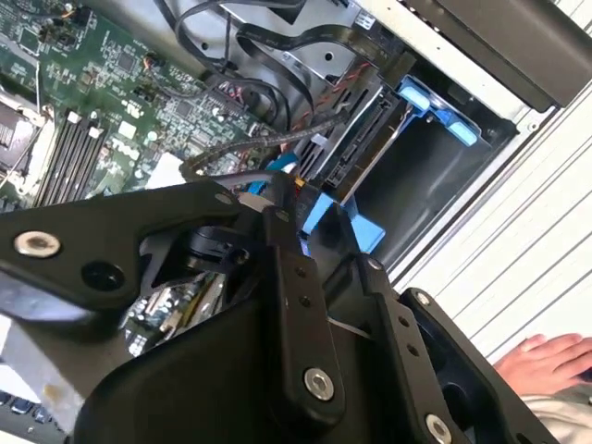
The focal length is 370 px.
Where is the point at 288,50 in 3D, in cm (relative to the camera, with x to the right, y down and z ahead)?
(-0.3, -8.1, 17.5)

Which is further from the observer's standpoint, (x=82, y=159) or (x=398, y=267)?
(x=82, y=159)

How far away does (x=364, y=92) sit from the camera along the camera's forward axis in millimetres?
212

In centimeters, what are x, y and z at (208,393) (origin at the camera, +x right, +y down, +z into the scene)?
(-1.5, 3.0, 6.4)

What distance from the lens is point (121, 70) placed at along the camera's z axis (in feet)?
1.028

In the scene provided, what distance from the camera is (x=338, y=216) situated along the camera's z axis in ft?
0.508

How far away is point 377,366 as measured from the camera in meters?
0.086

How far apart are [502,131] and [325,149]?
9.8 cm

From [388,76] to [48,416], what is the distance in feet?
1.297

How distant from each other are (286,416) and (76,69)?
355 millimetres

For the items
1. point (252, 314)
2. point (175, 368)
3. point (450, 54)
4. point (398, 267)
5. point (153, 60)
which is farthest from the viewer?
point (153, 60)

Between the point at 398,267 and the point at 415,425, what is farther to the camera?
the point at 398,267

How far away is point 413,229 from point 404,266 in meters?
0.024

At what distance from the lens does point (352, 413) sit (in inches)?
2.82

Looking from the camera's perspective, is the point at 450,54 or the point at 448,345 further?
the point at 450,54

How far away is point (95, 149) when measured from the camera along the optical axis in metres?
0.339

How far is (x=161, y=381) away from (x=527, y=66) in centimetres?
19.0

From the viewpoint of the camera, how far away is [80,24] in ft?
0.964

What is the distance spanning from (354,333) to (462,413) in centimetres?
3.4

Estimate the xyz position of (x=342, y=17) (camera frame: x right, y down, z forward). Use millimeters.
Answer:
(29, -122, 219)

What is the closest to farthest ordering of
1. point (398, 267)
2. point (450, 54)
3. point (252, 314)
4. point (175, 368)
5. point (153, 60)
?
point (175, 368) → point (252, 314) → point (450, 54) → point (398, 267) → point (153, 60)

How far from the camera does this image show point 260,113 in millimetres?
327

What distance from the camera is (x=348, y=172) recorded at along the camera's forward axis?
0.683ft
